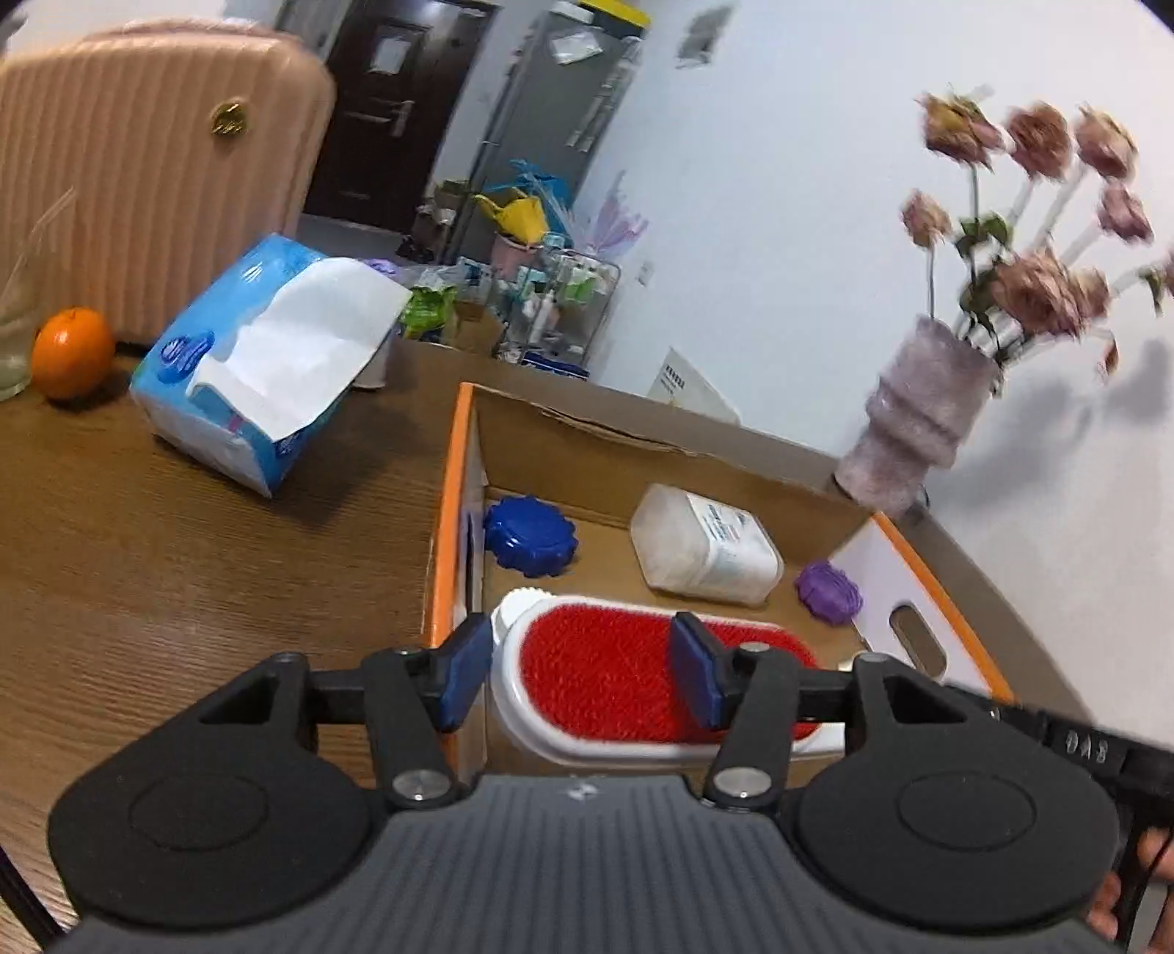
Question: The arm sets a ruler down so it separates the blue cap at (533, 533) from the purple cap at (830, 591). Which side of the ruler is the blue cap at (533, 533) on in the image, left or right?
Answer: left

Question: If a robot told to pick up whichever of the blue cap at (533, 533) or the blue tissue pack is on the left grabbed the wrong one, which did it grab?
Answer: the blue cap

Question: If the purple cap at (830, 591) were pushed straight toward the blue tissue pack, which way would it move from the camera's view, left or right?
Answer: left

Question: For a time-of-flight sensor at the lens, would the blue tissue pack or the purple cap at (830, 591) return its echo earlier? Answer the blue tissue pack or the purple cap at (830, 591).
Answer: the blue tissue pack

